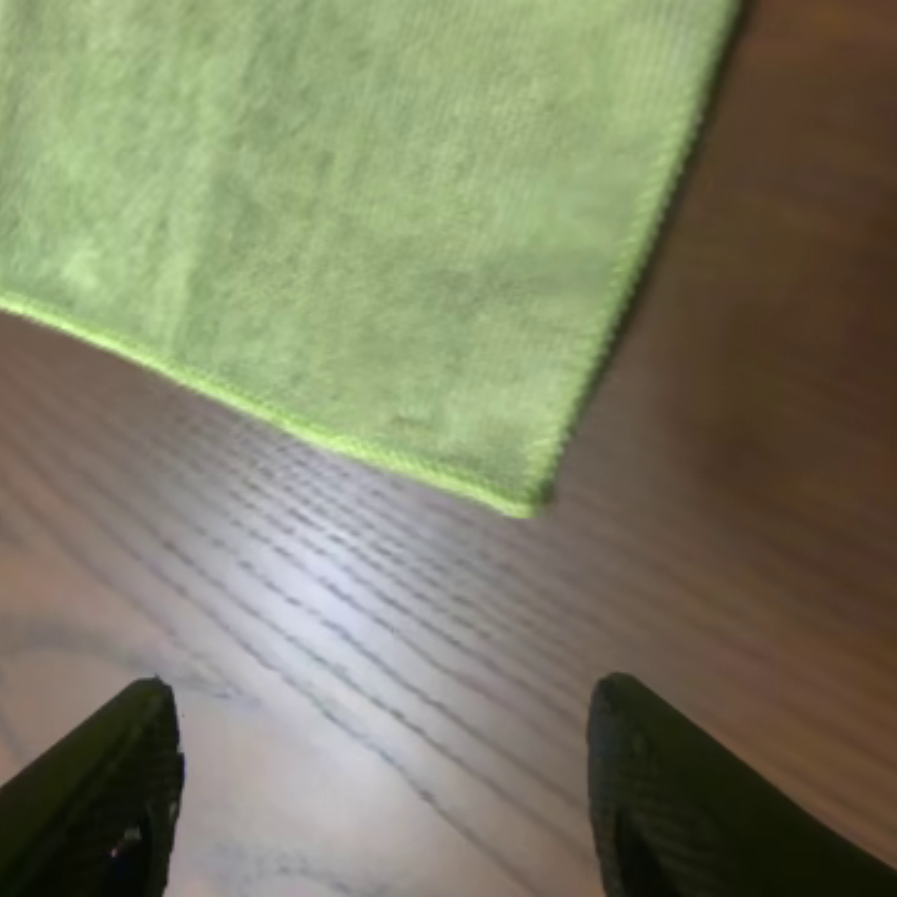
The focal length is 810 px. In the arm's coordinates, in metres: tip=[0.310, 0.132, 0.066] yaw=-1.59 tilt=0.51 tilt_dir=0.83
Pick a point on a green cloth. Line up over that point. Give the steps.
Green cloth: at (317, 198)
Going straight down, the gripper lands at: (521, 583)
Error right in the picture: about -0.045 m
Error up in the picture: about 0.080 m
Picture right, in the arm's axes = (cos(yaw), sin(yaw)) = (cos(-1.59), sin(-1.59)) = (-0.019, -1.000)
Picture up, in the arm's axes = (-sin(yaw), cos(yaw)) = (1.000, -0.019)
Move = error right * picture right + error up * picture up = -0.045 * (-0.019, -1.000) + 0.080 * (1.000, -0.019) = (0.081, 0.043) m
Goal = tip + move = (0.310, 0.132) + (0.081, 0.043) = (0.391, 0.175) m
Length of the move = sqrt(0.081^2 + 0.043^2) = 0.092 m
Lined up before the move (within 0.02 m)? 0.092 >= 0.02, so no
